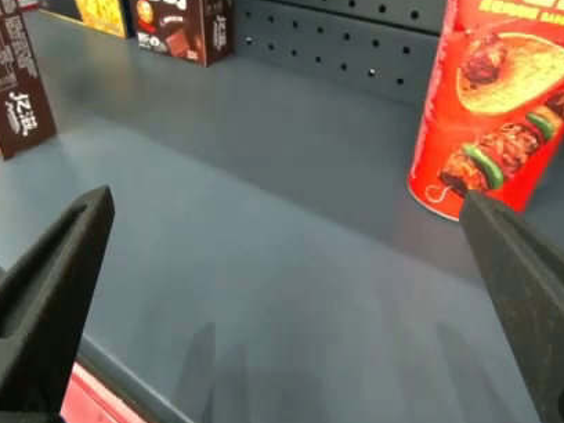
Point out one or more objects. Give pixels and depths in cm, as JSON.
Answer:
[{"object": "red chip can", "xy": [516, 93], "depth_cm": 21.7}]

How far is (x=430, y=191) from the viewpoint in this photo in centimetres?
27.3

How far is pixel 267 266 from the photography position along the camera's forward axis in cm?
24.2

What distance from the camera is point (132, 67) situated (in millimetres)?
436

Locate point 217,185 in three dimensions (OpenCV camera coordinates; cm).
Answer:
(-4.2, -1.7, 29.4)

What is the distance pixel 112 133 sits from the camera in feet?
1.12

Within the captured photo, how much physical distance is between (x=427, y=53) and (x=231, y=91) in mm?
164

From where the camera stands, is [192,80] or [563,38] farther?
[192,80]

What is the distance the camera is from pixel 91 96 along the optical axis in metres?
0.39

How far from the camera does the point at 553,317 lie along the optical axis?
0.09 meters

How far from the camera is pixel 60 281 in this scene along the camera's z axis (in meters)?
0.09

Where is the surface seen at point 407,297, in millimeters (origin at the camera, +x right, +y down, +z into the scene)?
(62, 43, 229)

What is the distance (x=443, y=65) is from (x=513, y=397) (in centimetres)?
15.9

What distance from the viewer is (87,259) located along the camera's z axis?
104mm

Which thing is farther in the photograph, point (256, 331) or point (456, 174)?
point (456, 174)

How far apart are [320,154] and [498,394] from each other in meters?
0.19

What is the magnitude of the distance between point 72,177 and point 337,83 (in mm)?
244

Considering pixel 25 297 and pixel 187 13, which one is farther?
pixel 187 13
